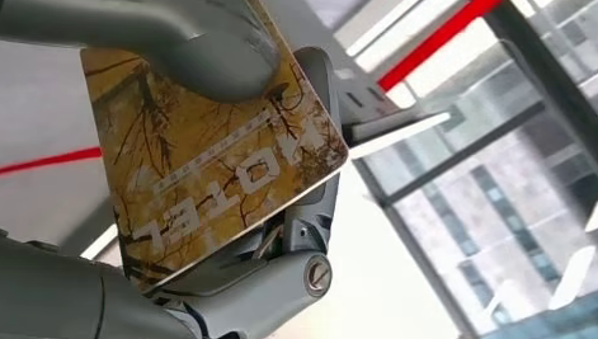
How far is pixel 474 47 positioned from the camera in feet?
13.112

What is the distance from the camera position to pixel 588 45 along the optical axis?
3.568m

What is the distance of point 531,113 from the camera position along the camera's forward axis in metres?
3.809

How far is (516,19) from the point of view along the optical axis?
375.7 centimetres

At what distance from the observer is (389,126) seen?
1.241 meters
